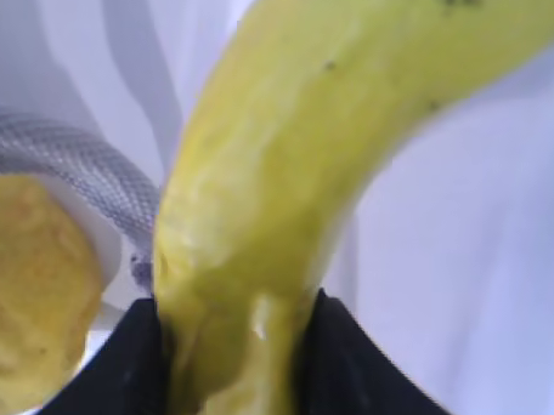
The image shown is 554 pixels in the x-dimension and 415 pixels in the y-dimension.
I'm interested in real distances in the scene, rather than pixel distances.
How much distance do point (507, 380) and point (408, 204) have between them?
5.5 cm

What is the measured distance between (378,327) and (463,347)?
2.3cm

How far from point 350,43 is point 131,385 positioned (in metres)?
0.057

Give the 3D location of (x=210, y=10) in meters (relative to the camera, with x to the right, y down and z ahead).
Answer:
(-0.018, -0.054, 0.162)

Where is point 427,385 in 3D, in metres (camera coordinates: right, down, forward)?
(0.043, 0.051, 0.174)

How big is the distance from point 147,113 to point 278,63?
0.321 feet

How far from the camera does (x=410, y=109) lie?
0.286 feet

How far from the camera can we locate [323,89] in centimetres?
8.5

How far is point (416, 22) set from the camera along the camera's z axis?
8.1 cm

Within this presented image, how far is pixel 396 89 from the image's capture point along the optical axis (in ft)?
0.279

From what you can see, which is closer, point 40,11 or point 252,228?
point 252,228

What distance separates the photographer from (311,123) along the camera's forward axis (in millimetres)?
87

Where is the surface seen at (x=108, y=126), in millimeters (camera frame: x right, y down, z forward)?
(-52, -25, 182)

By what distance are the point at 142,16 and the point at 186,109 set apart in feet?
0.095

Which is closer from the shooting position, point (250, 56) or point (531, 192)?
point (250, 56)

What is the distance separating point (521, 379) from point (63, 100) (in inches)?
6.13

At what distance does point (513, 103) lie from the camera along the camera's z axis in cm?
14.8

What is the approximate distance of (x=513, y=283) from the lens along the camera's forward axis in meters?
0.159

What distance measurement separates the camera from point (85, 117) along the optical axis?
0.601ft

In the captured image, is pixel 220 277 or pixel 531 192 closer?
pixel 220 277

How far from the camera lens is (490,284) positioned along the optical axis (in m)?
0.161
